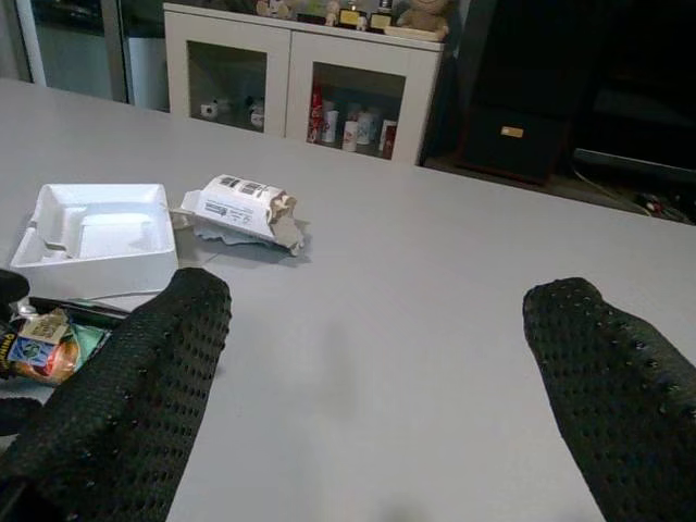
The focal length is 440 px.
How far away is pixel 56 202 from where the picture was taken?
38.2 centimetres

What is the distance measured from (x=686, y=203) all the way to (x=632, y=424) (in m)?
1.205

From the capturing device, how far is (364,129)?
3.806ft

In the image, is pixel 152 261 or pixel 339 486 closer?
pixel 339 486

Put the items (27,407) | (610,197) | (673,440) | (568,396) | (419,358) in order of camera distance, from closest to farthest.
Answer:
(673,440), (568,396), (27,407), (419,358), (610,197)

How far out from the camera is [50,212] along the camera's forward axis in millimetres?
362

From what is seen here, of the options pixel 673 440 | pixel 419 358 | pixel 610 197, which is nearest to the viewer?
pixel 673 440

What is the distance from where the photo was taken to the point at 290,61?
1060 millimetres

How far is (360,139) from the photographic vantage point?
116.4cm

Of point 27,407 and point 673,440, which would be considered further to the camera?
point 27,407

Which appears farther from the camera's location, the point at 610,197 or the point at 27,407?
the point at 610,197

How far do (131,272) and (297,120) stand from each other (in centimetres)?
88.5

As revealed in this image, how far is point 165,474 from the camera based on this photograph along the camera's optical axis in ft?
0.232

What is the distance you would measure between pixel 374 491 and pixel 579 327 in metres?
0.160

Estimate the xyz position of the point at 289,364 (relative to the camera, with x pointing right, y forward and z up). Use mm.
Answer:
(-35, 273, -66)

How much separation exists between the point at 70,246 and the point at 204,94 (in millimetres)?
993

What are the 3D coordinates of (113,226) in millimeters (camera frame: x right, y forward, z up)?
(-213, 399, 30)

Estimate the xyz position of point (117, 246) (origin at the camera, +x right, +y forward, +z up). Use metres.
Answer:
(-0.195, 0.372, 0.011)

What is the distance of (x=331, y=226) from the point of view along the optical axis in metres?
0.464

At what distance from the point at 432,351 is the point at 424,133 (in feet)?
2.855

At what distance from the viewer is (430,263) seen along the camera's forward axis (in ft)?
1.370

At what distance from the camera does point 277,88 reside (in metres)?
1.096

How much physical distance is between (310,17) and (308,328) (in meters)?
1.187
